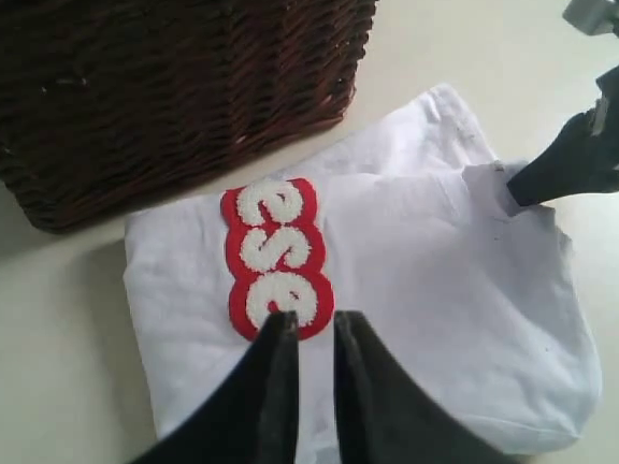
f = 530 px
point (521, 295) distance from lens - 0.37m
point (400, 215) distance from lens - 0.40m
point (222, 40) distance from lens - 0.30m
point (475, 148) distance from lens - 0.45m
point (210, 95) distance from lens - 0.34m
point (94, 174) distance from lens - 0.35m
